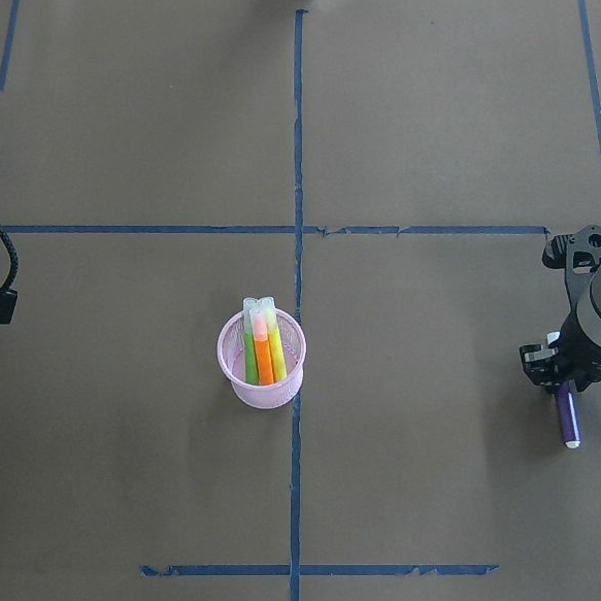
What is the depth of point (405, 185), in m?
0.93
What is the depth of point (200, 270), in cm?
87.9
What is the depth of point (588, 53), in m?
0.99
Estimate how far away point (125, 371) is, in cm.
82.9
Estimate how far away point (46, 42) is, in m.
0.99
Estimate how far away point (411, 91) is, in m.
0.97
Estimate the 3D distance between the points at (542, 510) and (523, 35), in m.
0.65
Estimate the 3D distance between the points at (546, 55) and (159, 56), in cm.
53.4
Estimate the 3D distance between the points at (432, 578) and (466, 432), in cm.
16.1
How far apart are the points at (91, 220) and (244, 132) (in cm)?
22.8
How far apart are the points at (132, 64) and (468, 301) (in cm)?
55.6
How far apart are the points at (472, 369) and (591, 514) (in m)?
0.20
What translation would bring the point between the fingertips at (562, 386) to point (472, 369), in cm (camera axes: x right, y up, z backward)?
-10.0, 1.8, -1.4
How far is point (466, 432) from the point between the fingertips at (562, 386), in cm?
12.4
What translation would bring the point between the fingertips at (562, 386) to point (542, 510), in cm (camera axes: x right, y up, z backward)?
-3.5, -13.1, 4.1
